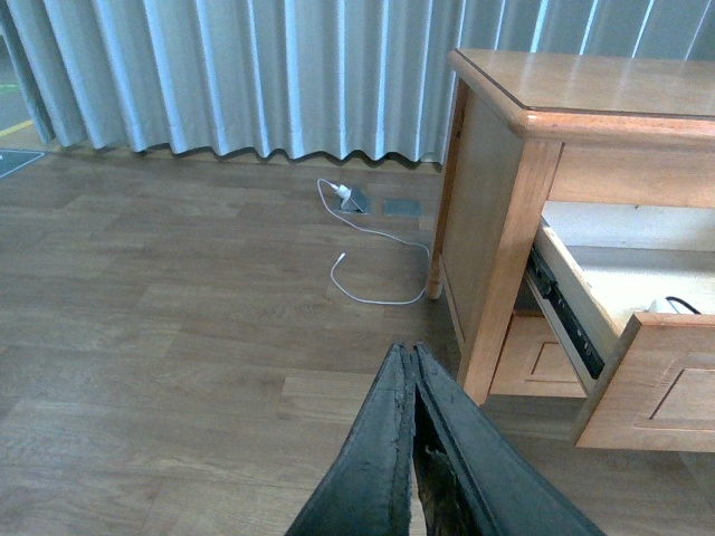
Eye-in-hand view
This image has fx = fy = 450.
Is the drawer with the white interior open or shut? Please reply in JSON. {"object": "drawer with white interior", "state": "open"}
Please tell me whether the floor socket @ [355, 201] or the spot at pixel [383, 482] is farther from the camera. Use a full sentence. Measured from the camera, the farther of the floor socket @ [355, 201] and the spot at pixel [383, 482] is the floor socket @ [355, 201].
Let me know the depth of the spot at pixel [127, 209]. Use a full sentence. From the lens, the spot at pixel [127, 209] is about 134.7 centimeters away.
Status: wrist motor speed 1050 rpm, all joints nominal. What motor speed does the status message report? 1050 rpm
How much further away from here is the spot at pixel [426, 163] than the spot at pixel [186, 404]? Use a full sentence. Along the optical axis, the spot at pixel [426, 163] is offset behind the spot at pixel [186, 404] by 98.6 centimeters.
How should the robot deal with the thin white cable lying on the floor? It should lift the cable gently and avoid snagging it or yanking on its plugged-in end.
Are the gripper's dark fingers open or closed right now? The gripper looks closed, with its finger tips together.
